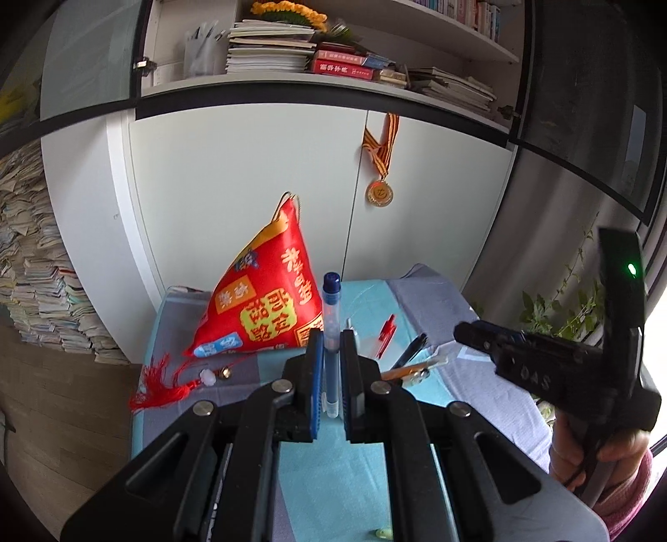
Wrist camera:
(1) Tell me the distance between the surface at <380, 86> and the surface at <205, 258>. [metres]
Solution: 0.584 meters
(2) distance camera the surface at <322, 419>
[metres]
Solution: 0.272 meters
(3) So how far away from us is the surface at <150, 287> in this picture, in metres?
Solution: 0.538 meters
(4) The surface at <280, 355>: more than 0.66 meters from the lens or not?
Solution: nope
(5) What distance separates the surface at <380, 86> from the camera, in metres?
Solution: 0.450 meters
(6) What's the 3D distance the surface at <280, 355> to the surface at <284, 188>, in metres?
Solution: 0.359 meters
(7) Give the depth of the surface at <284, 188> relative to the camera. [metres]
Solution: 0.533 meters
